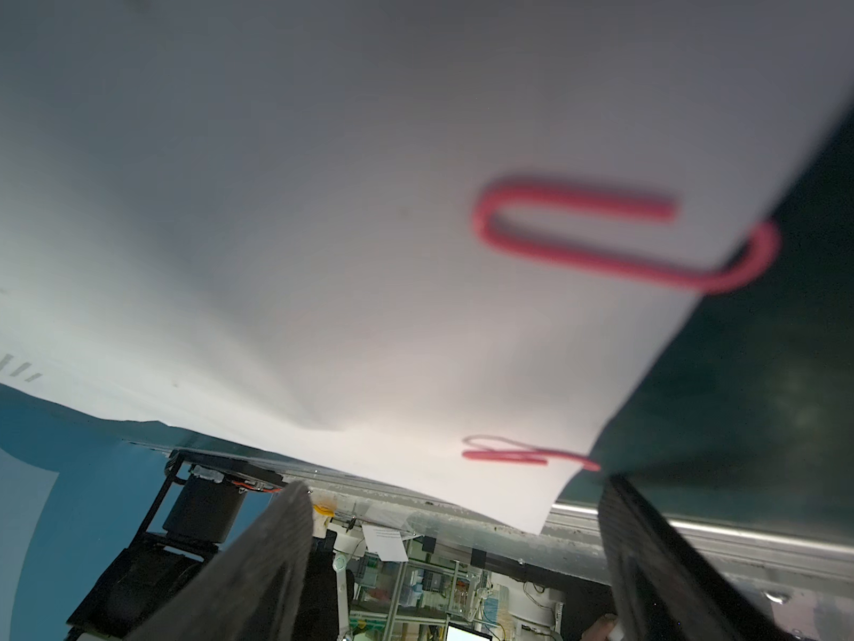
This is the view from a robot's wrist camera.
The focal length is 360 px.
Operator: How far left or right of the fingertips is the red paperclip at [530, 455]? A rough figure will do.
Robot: right by 2 centimetres
